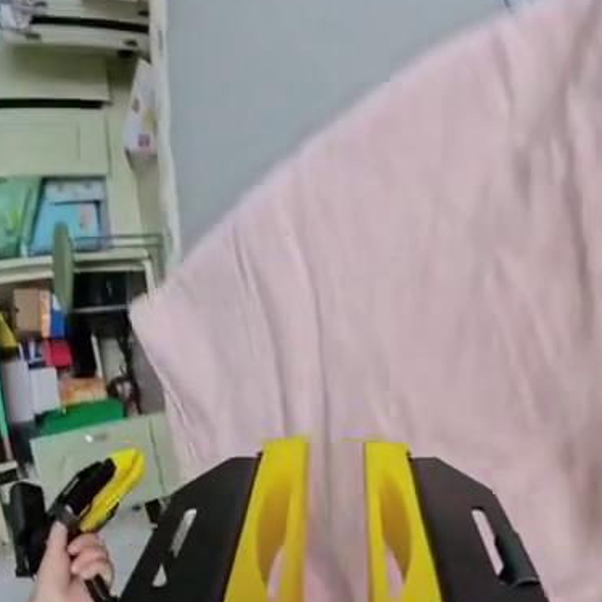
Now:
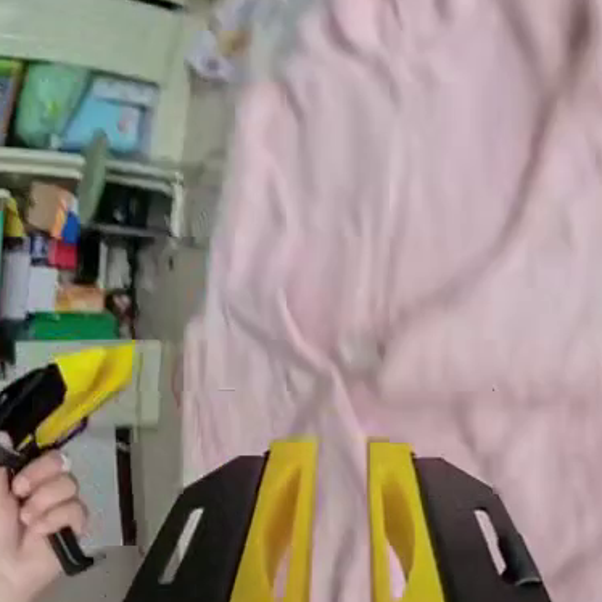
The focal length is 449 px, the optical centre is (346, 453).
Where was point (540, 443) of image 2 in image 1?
[435, 179]
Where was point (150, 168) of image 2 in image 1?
[116, 251]
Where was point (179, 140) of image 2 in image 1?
[136, 222]
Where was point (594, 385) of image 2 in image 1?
[454, 104]
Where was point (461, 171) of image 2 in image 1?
[307, 44]
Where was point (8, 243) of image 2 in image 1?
[4, 353]
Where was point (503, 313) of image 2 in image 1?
[367, 109]
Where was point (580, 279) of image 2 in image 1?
[410, 47]
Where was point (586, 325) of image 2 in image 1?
[428, 71]
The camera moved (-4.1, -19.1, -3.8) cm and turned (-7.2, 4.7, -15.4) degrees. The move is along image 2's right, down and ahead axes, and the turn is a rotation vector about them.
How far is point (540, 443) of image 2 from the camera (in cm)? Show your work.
Match in image 1: (435, 179)
Lens distortion: too large to triangulate
Depth by eye ≈ 28.8 cm
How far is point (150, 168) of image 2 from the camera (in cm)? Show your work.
Match in image 1: (116, 251)
Lens distortion: too large to triangulate
Depth by eye ≈ 168.8 cm
